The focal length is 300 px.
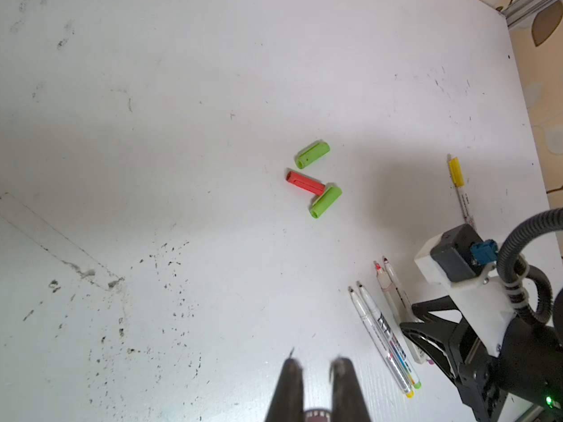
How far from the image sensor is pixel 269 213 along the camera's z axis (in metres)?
0.280

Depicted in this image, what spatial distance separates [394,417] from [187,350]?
22.2 centimetres

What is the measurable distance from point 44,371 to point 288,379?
0.189m

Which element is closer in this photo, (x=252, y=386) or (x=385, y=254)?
(x=252, y=386)

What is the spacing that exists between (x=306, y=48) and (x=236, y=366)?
0.307m

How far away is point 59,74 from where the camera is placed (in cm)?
23.1

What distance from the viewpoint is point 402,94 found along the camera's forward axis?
1.297 ft

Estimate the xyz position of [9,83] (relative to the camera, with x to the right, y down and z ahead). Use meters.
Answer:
(-0.175, -0.079, 0.218)

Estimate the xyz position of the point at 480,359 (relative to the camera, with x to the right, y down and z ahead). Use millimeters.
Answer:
(161, 113, 225)

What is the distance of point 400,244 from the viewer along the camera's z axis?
0.344m

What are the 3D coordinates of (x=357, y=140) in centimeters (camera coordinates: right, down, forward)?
(9.2, -7.8, 34.4)

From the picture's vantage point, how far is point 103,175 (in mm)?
230

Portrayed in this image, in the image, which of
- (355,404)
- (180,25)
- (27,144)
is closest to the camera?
(355,404)

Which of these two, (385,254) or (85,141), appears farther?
(385,254)

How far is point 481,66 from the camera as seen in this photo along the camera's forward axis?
0.512 metres

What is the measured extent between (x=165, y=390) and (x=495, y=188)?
0.522 meters

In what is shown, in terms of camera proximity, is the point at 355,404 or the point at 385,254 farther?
the point at 385,254

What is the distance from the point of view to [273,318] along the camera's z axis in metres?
0.264

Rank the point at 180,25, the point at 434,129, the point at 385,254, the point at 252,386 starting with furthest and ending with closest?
the point at 434,129 → the point at 385,254 → the point at 180,25 → the point at 252,386

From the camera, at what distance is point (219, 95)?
0.279 meters

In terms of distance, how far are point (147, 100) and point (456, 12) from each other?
22.13 inches

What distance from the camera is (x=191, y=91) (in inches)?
10.59

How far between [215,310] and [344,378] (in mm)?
180
